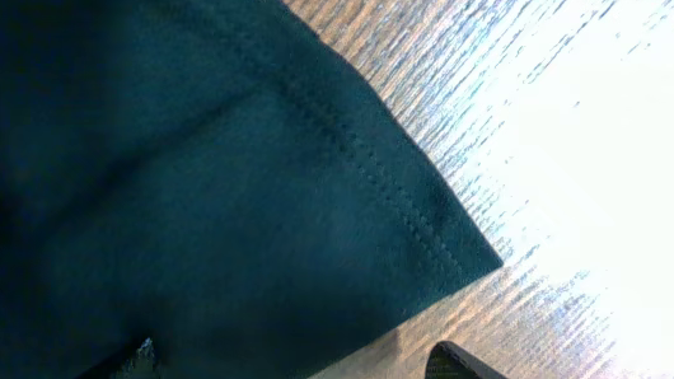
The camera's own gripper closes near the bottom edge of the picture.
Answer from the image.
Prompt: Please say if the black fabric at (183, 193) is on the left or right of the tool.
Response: Going by the photo, left.

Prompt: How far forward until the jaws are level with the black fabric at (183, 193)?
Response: 1.6 cm more.

